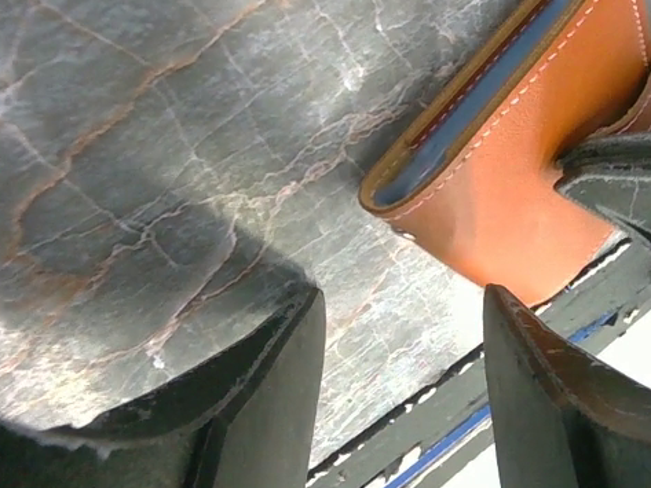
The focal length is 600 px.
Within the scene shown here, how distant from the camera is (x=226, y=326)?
0.463 feet

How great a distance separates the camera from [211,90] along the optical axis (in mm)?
100

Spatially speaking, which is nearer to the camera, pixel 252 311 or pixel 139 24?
pixel 139 24

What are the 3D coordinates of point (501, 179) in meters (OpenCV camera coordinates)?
(0.043, -0.016, 0.139)

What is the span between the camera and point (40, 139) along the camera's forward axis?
0.09m

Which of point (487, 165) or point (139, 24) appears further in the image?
point (487, 165)

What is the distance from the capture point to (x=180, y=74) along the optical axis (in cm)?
9.5

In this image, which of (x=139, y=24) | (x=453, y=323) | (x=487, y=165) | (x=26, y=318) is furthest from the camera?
(x=453, y=323)

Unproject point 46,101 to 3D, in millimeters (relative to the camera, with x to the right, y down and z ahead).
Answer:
(-38, -20, 87)

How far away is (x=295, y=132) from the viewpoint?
0.12 m

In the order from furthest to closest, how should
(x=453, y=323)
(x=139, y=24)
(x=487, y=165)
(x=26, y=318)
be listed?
(x=453, y=323)
(x=487, y=165)
(x=26, y=318)
(x=139, y=24)

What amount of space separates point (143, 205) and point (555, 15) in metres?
0.09

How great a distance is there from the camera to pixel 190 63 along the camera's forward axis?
9.5 centimetres

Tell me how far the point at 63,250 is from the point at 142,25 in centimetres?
4.0

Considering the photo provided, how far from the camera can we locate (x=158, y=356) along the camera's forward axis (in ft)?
0.44

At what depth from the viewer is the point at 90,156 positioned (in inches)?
3.78

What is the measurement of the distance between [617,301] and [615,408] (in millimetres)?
275

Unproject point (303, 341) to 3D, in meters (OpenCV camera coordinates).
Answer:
(-0.004, 0.019, 0.120)

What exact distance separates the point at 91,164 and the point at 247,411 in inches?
1.82

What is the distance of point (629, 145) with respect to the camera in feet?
0.45

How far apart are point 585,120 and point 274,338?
0.10m

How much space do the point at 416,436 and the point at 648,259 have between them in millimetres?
165

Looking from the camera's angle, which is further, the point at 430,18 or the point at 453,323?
the point at 453,323
